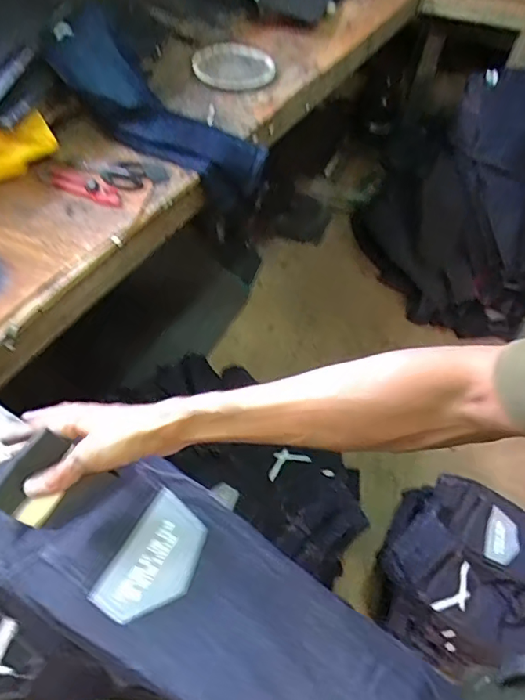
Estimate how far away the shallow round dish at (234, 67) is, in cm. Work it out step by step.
Edge pixels: (191, 64), (276, 69)
Physical size ≈ 19.3 cm
Apparent size = √((276 - 191)² + (69 - 64)²) = 85 px
Focal length ≈ 530 px
Distance = focal length · physical size / apparent size = 530 · 19.3 / 85 = 120.3 cm
